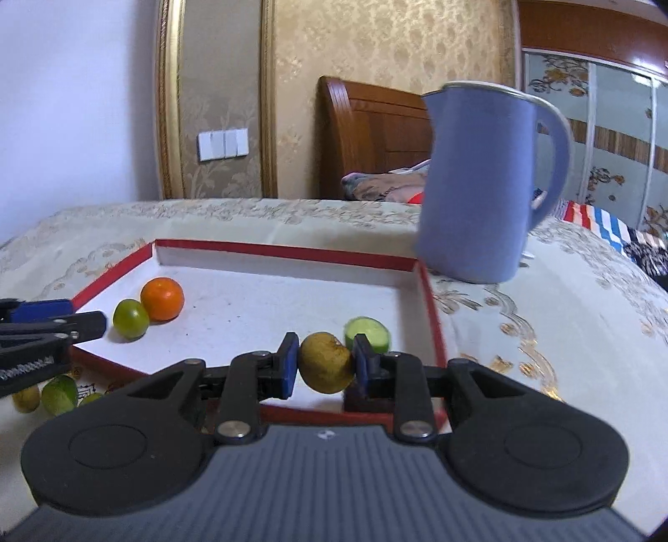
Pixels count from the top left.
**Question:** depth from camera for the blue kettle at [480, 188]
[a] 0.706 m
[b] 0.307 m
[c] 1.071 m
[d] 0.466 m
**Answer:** b

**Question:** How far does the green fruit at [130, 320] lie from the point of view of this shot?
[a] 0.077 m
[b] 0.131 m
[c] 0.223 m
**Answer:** c

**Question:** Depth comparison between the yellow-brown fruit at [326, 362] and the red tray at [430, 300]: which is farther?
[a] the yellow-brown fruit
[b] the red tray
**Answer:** b

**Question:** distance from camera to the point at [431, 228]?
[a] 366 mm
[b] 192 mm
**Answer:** a

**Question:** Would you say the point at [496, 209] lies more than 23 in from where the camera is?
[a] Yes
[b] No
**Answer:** b

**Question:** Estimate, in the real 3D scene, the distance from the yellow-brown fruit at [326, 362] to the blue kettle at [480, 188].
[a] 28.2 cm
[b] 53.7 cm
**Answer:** a

